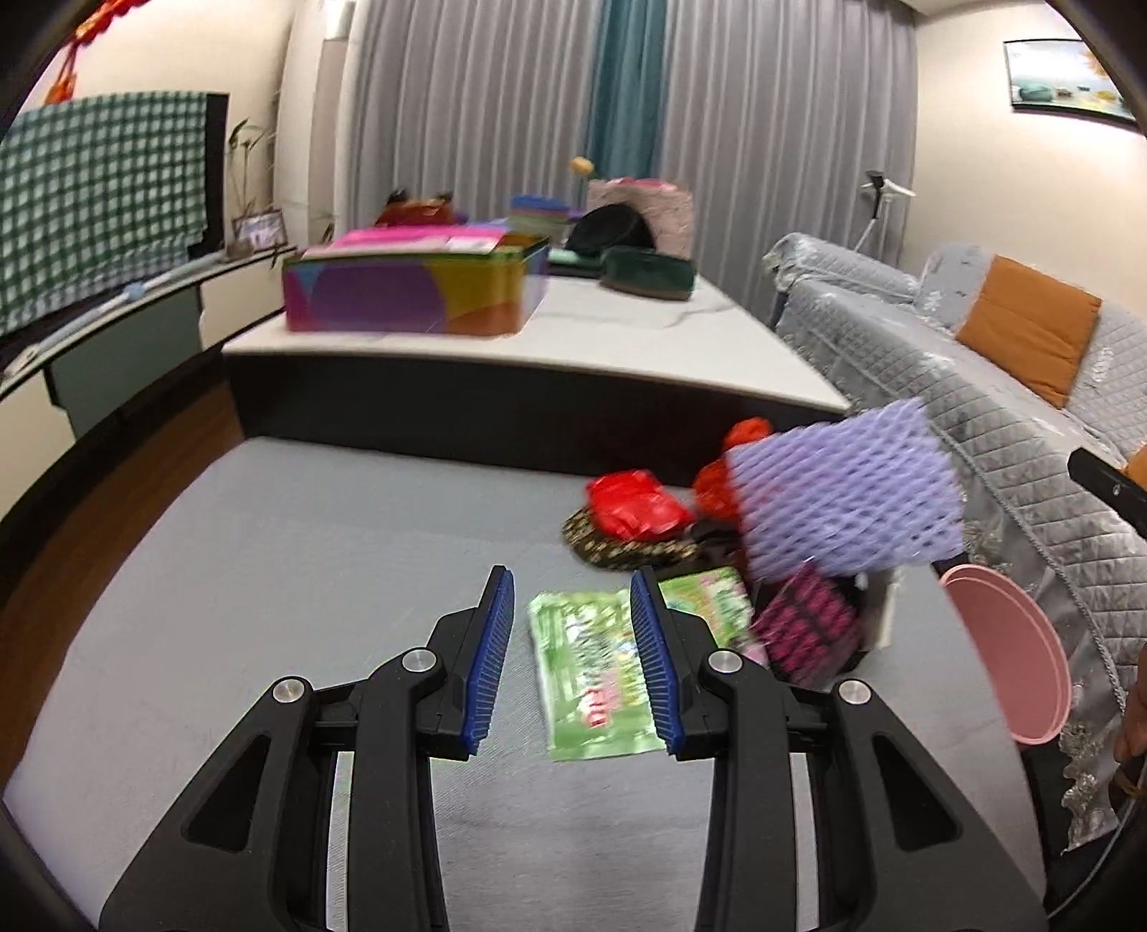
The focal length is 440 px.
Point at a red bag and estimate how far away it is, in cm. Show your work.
Pixel: (631, 506)
Edge pixels: (591, 513), (678, 501)
Size in pixels = sqrt((678 - 591)**2 + (513 - 501)**2) = 88 px
Real size ~ 6.5 cm
Distance from the camera = focal length * real size / size in pixels = 440 * 6.5 / 88 = 32.5 cm
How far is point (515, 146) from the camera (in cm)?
167.5
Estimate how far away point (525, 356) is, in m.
0.331
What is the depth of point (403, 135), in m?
1.608
